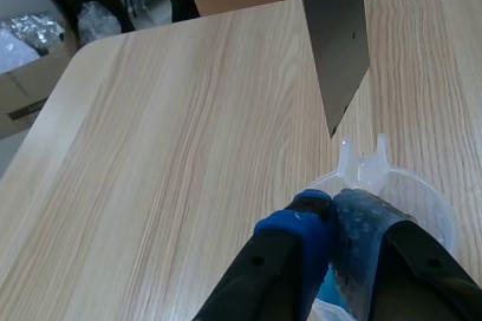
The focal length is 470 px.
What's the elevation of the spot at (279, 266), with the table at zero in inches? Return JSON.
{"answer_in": 8.3}

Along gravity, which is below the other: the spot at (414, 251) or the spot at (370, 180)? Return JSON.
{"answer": "spot at (370, 180)"}

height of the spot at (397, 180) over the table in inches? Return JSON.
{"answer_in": 3.4}

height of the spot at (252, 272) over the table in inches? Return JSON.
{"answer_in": 8.4}

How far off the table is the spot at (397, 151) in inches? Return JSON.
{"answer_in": 0.0}

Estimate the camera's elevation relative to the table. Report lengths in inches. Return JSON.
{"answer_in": 11.3}

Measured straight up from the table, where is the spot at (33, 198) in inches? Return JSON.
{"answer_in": 0.0}

